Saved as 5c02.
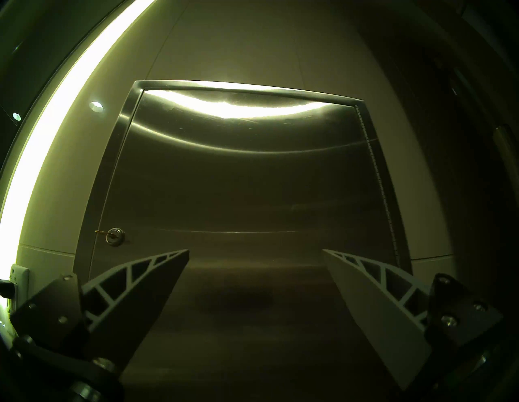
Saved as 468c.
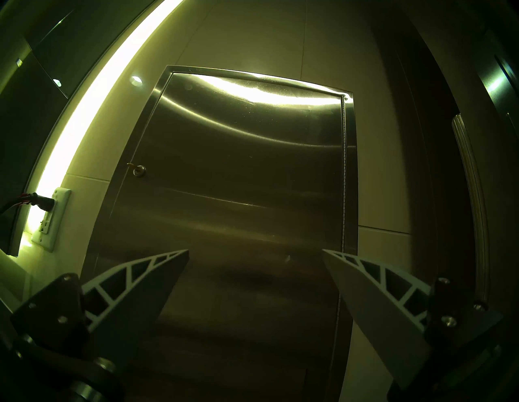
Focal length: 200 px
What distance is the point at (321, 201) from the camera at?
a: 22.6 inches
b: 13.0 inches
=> b
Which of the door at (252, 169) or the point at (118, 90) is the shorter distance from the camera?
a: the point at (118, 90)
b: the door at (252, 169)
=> b
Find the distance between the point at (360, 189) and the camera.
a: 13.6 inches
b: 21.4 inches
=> a
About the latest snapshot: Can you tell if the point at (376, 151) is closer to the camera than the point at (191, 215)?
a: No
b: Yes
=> a
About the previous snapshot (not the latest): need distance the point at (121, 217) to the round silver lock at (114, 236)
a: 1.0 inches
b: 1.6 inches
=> a
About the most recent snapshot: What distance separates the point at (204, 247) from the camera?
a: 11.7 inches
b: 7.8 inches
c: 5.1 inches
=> a
